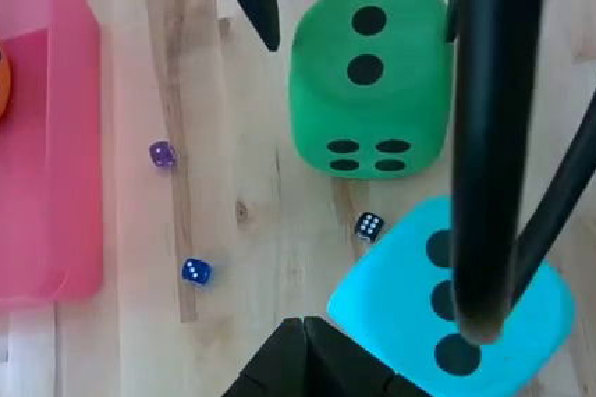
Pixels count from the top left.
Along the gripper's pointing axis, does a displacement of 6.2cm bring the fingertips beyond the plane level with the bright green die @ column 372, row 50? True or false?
False.

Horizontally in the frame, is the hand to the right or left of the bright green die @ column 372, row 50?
Left.

